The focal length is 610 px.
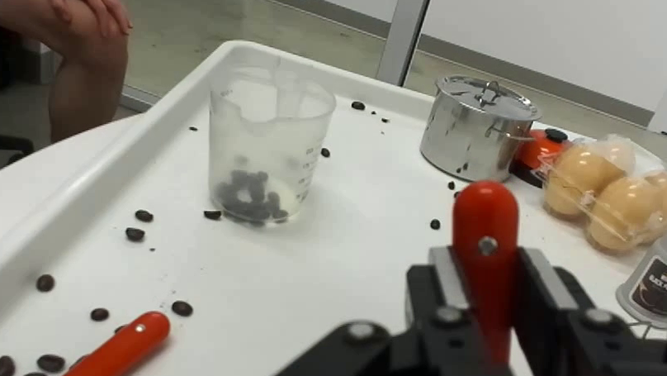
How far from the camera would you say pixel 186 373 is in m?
0.290

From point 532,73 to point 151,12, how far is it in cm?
179.2

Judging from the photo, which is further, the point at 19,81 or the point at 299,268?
the point at 19,81

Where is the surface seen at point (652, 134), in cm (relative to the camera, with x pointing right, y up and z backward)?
(157.6, 26.6, -291.7)

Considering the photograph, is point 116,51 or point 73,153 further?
point 116,51

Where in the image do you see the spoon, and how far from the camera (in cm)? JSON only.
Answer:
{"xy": [485, 255], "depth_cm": 15.9}

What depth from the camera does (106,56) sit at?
3.686 ft

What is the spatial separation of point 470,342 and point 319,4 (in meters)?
3.091

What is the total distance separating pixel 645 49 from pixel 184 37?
6.808 ft

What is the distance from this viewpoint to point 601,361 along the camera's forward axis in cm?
10.6

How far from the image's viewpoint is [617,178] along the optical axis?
47.6cm

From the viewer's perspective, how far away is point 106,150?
394 millimetres

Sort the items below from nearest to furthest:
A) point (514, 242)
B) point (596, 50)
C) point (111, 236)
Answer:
point (514, 242) → point (111, 236) → point (596, 50)

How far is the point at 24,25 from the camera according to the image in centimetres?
110.6

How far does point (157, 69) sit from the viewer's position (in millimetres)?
2188

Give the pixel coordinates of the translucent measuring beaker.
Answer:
[273,141]

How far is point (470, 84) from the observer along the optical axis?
55.4cm

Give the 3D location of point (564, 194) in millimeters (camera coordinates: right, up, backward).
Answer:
(191, -5, -490)

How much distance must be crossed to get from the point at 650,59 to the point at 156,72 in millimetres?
2206
